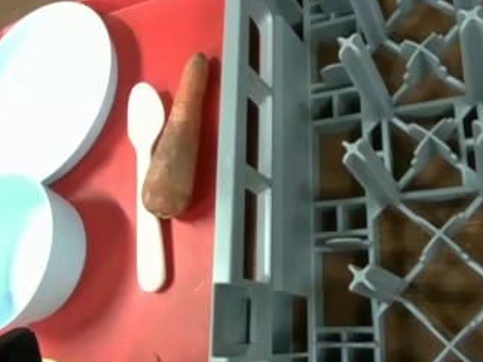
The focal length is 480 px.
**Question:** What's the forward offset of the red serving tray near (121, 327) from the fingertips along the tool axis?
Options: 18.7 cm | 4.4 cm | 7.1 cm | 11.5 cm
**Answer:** 18.7 cm

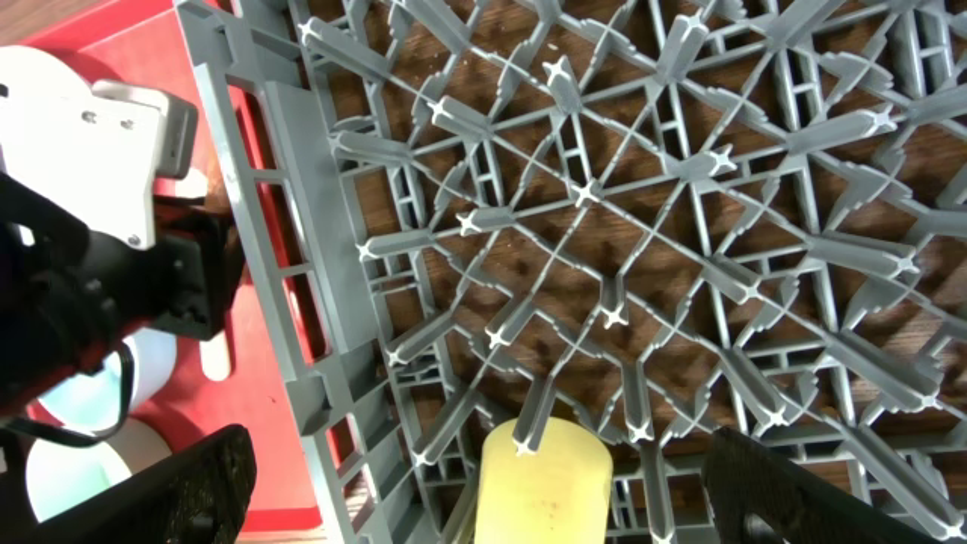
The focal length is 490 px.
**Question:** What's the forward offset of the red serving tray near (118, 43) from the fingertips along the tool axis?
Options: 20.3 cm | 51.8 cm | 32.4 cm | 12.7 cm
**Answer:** 32.4 cm

